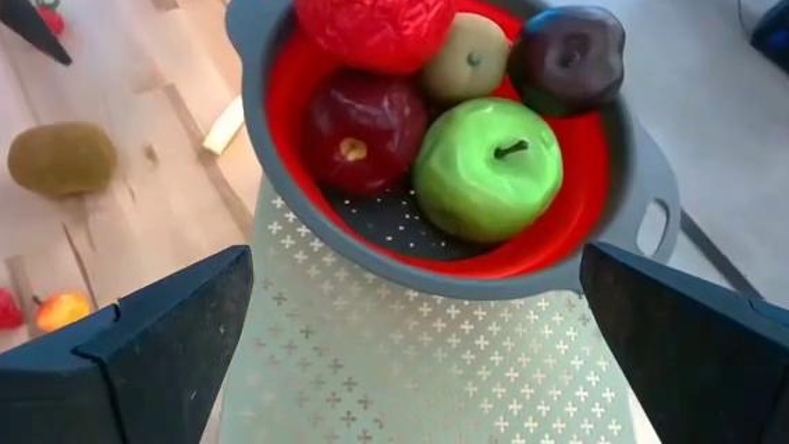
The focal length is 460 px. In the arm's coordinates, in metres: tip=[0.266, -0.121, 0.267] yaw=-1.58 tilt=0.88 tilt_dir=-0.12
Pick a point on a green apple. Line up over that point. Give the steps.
Green apple: at (487, 170)
Spot straight below the gripper: (368, 362)
Gap right in the image ≈ 0.049 m
Gap up in the image ≈ 0.079 m
Image right, in the arm's axes = (cos(yaw), sin(yaw)) = (cos(-1.58), sin(-1.58)) = (-0.009, -1.000)
Image up, in the arm's axes = (-sin(yaw), cos(yaw)) = (1.000, -0.009)
Move = gap right · image right + gap up · image up = 0.049 · (-0.009, -1.000) + 0.079 · (1.000, -0.009) = (0.079, -0.050) m
Target = tip + move = (0.266, -0.121) + (0.079, -0.050) = (0.345, -0.171) m
Distance to move = √(0.079² + (-0.050)²) = 0.093 m
Lined up before the move (within 0.02 m)? 0.093 ≥ 0.02, so no
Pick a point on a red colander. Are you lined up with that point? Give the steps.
Red colander: at (611, 164)
Spot straight below the gripper: (368, 362)
Gap right in the image ≈ 0.119 m
Gap up in the image ≈ 0.091 m
Image right, in the arm's axes = (cos(yaw), sin(yaw)) = (cos(-1.58), sin(-1.58)) = (-0.009, -1.000)
Image up, in the arm's axes = (-sin(yaw), cos(yaw)) = (1.000, -0.009)
Move = gap right · image right + gap up · image up = 0.119 · (-0.009, -1.000) + 0.091 · (1.000, -0.009) = (0.090, -0.120) m
Target = tip + move = (0.266, -0.121) + (0.090, -0.120) = (0.356, -0.241) m
Distance to move = √(0.090² + (-0.120)²) = 0.150 m
Lined up (within 0.02 m)? 0.150 ≥ 0.02, so no
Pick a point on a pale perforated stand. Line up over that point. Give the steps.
Pale perforated stand: at (402, 359)
Spot straight below the gripper: (368, 362)
Gap right in the image ≈ 0.018 m
Gap up in the image ≈ 0.002 m
Image right, in the arm's axes = (cos(yaw), sin(yaw)) = (cos(-1.58), sin(-1.58)) = (-0.009, -1.000)
Image up, in the arm's axes = (-sin(yaw), cos(yaw)) = (1.000, -0.009)
Move = gap right · image right + gap up · image up = 0.018 · (-0.009, -1.000) + 0.002 · (1.000, -0.009) = (0.002, -0.018) m
Target = tip + move = (0.266, -0.121) + (0.002, -0.018) = (0.268, -0.139) m
Distance to move = √(0.002² + (-0.018)²) = 0.018 m
Lined up before the move (within 0.02 m)? 0.018 < 0.02, so yes
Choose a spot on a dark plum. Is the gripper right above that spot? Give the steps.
Dark plum: at (575, 57)
Spot straight below the gripper: (368, 362)
Gap right in the image ≈ 0.086 m
Gap up in the image ≈ 0.124 m
Image right, in the arm's axes = (cos(yaw), sin(yaw)) = (cos(-1.58), sin(-1.58)) = (-0.009, -1.000)
Image up, in the arm's axes = (-sin(yaw), cos(yaw)) = (1.000, -0.009)
Move = gap right · image right + gap up · image up = 0.086 · (-0.009, -1.000) + 0.124 · (1.000, -0.009) = (0.123, -0.087) m
Target = tip + move = (0.266, -0.121) + (0.123, -0.087) = (0.389, -0.208) m
Distance to move = √(0.123² + (-0.087)²) = 0.151 m
Lined up (within 0.02 m)? 0.151 ≥ 0.02, so no
